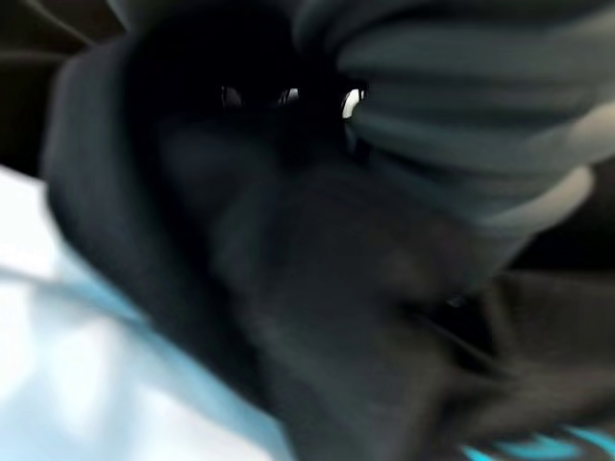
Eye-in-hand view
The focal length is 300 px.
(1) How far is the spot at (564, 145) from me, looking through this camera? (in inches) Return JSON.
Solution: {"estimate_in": 3}
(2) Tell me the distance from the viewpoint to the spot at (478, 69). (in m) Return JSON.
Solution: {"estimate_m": 0.08}
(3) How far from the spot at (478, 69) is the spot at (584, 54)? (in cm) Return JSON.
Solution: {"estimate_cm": 2}
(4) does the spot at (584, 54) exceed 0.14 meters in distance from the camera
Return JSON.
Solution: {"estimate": false}
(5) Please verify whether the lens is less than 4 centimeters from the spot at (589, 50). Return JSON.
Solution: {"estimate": false}
